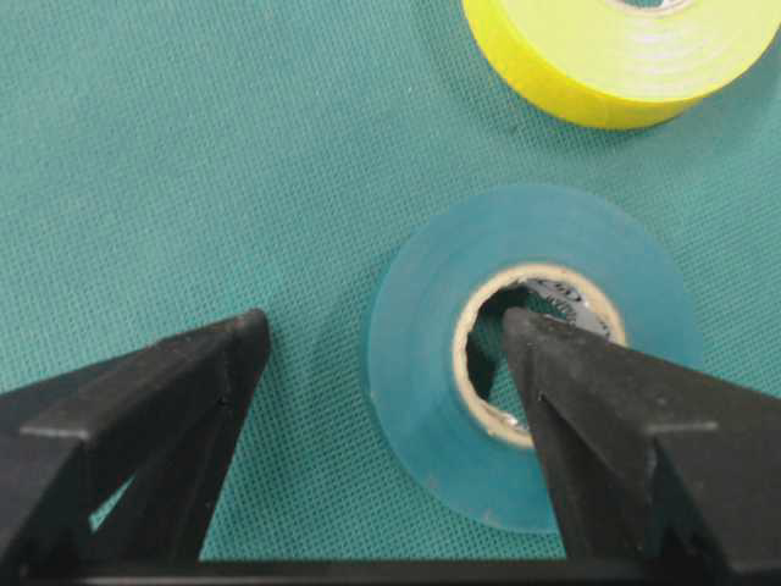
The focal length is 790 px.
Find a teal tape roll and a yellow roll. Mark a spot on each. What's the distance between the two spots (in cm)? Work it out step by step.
Teal tape roll: at (421, 368), depth ≈ 15.7 cm
Yellow roll: at (610, 62), depth ≈ 16.8 cm
Gap across the image ≈ 7.6 cm
Depth gap = 16.8 − 15.7 = 1.1 cm
Straight-line distance = √(gap across the image² + depth gap²) = √(7.6² + 1.1²) = 7.7 cm
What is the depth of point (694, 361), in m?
0.17
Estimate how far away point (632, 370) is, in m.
0.11
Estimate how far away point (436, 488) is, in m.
0.15
